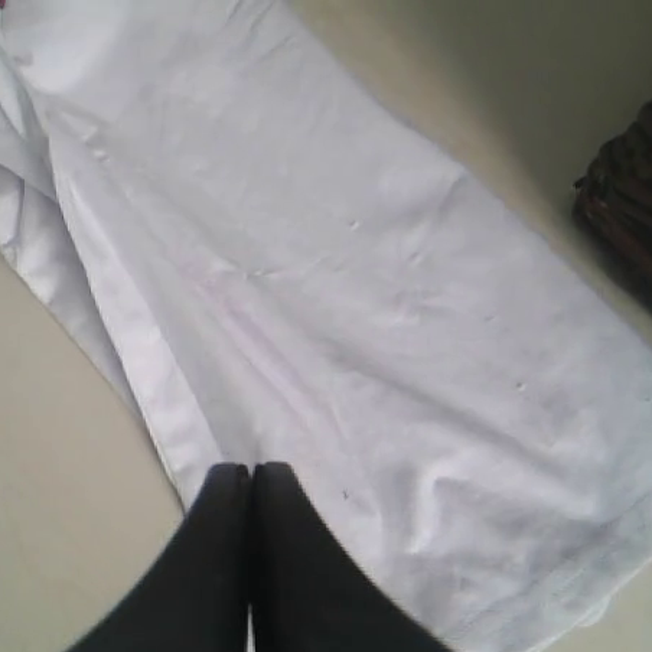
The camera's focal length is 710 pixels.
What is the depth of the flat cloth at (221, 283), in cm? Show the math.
Physical size: about 18.9 cm
Edges: (115, 389), (390, 115)
Size in the image = sqrt((390 - 115)^2 + (389 - 115)^2) = 388 px
Distance = focal length * physical size / size in the image = 710 * 18.9 / 388 = 34.6 cm
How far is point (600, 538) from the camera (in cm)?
30.2
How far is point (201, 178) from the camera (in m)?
0.35
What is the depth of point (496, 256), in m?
0.33
